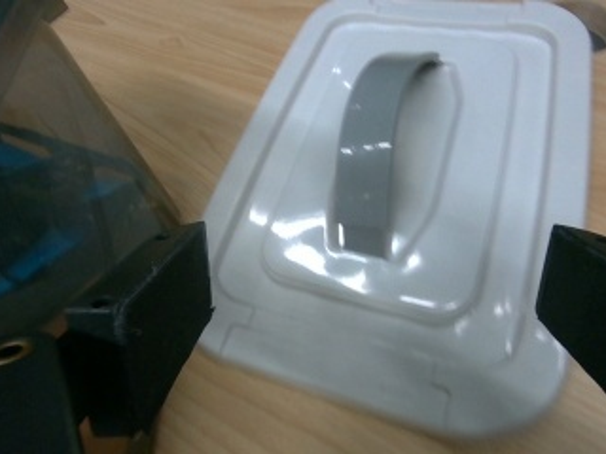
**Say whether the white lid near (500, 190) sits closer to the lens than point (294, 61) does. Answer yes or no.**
yes

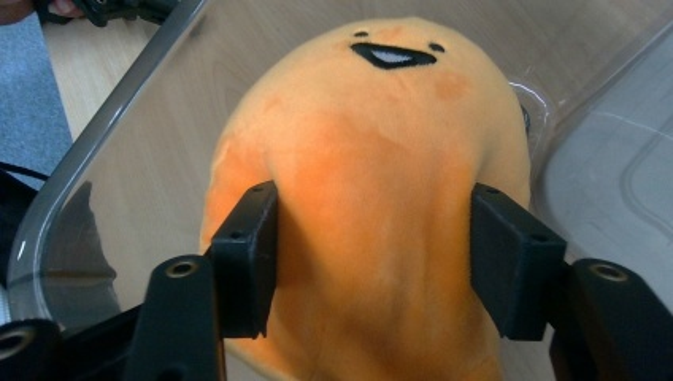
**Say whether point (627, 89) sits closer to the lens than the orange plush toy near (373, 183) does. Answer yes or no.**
no

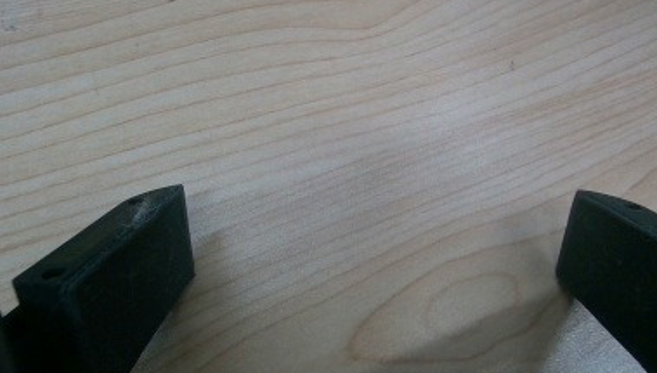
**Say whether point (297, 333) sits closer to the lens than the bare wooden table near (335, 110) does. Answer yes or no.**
yes

